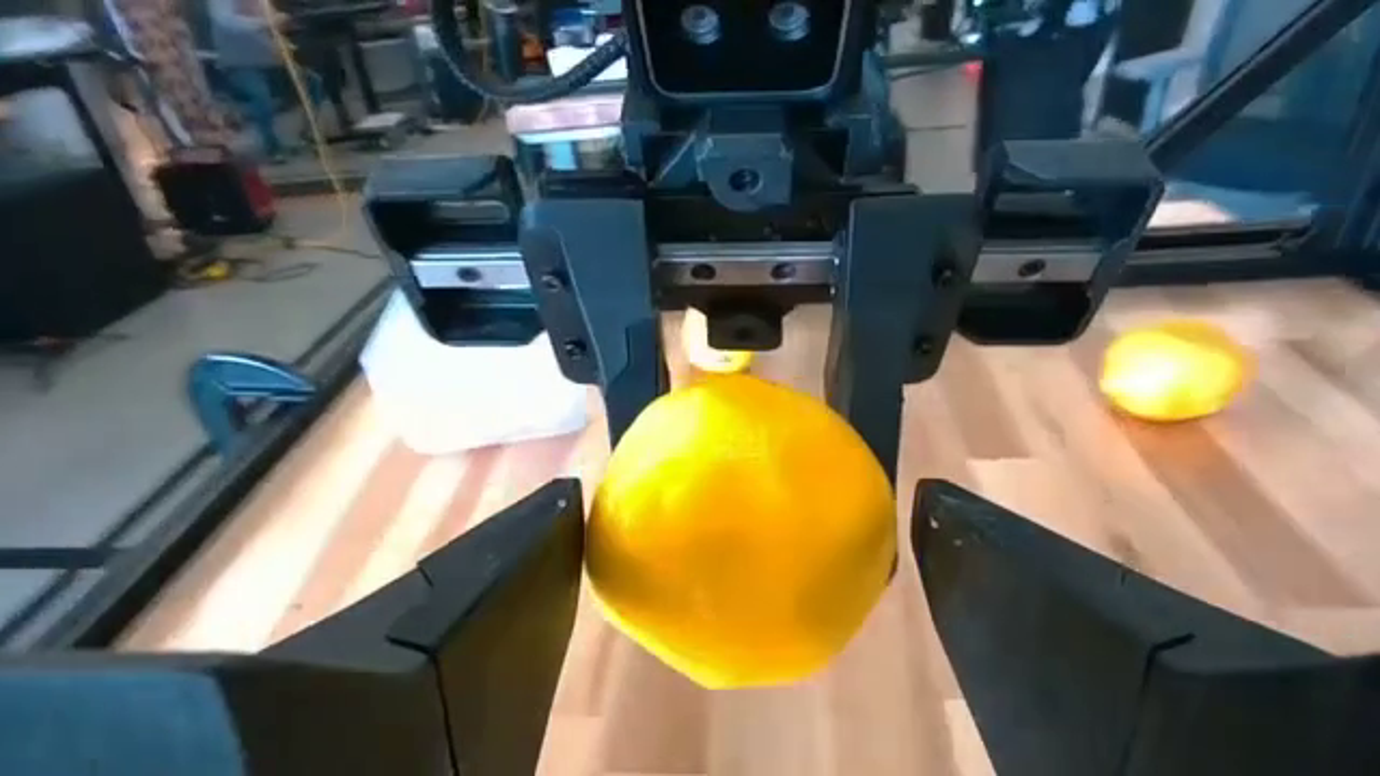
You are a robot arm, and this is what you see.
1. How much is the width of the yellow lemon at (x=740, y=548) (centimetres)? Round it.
It measures about 4 centimetres.
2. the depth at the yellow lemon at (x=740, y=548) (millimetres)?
93 millimetres or so.
